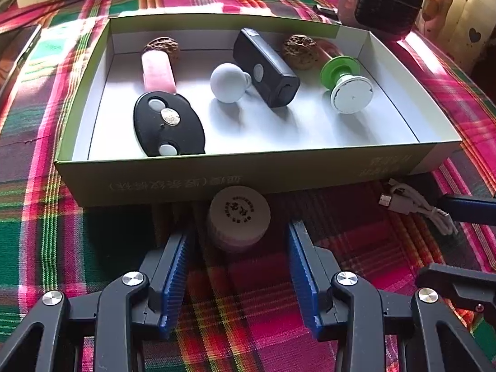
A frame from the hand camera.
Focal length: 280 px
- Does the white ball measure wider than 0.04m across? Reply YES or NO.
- NO
